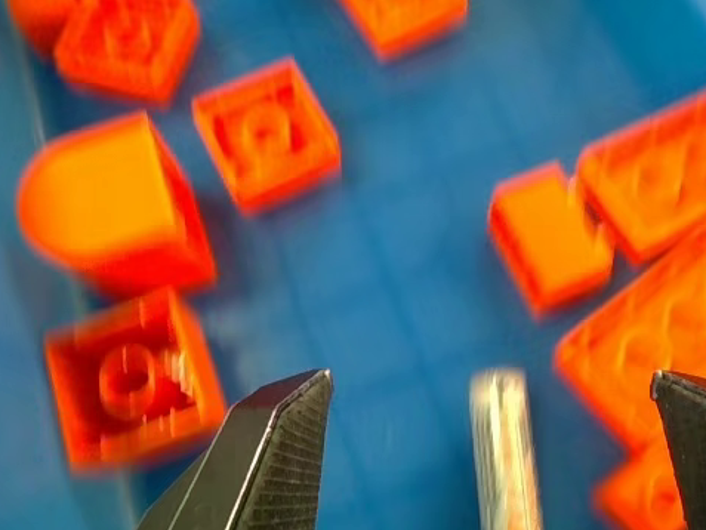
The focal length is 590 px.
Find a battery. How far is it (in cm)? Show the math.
Pixel: (509, 499)
Endpoints: (477, 486), (538, 480)
Size in the image = sqrt((538 - 477)^2 + (486 - 480)^2) = 61 px
Actual size: about 1.5 cm
Depth = focal length * actual size / size in the image = 590 * 1.5 / 61 = 14.5 cm
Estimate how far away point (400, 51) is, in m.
0.19
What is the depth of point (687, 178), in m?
0.15
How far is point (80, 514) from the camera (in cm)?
12.9
